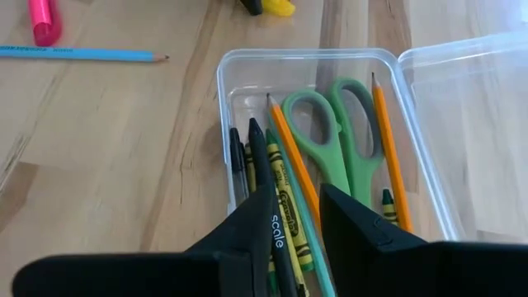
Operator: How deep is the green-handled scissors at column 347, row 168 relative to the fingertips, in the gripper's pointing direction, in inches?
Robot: Approximately 2.9 in
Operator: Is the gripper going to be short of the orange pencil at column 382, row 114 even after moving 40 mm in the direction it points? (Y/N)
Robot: Y
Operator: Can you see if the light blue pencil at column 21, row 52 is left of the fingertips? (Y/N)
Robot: Y
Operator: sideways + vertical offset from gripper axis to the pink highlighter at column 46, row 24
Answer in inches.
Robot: Left: 6.4 in, up: 2.9 in
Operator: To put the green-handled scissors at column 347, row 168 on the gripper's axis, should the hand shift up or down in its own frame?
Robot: Down
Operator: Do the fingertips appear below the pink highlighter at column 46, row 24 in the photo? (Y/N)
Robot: Y
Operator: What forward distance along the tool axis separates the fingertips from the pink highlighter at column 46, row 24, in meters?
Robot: Approximately 0.105 m
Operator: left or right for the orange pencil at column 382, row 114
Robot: Right
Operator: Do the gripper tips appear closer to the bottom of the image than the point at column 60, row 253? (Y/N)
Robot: N
